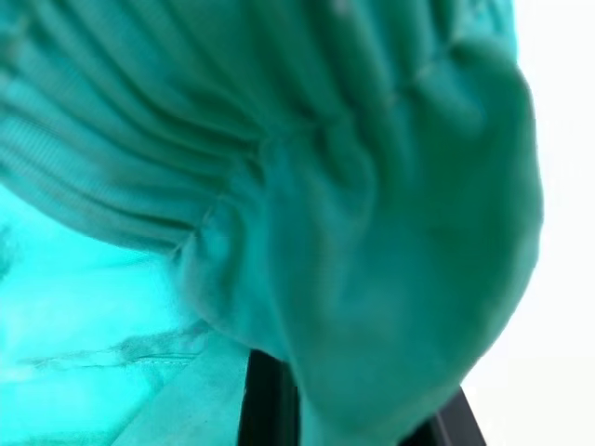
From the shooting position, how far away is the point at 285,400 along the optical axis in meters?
0.073

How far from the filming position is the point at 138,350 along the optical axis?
9.7 centimetres

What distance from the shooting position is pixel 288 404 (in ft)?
0.238

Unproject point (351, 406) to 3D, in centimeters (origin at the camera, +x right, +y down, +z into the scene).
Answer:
(1.2, 3.9, 7.7)

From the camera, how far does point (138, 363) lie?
9.9 cm

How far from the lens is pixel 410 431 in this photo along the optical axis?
0.073 m

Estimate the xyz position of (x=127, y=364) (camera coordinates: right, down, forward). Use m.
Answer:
(-0.046, 0.039, 0.100)

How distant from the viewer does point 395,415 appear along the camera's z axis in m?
0.076

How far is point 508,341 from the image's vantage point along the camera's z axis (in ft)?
0.552

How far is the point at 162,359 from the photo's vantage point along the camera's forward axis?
0.097 meters

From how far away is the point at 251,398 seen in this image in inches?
2.75
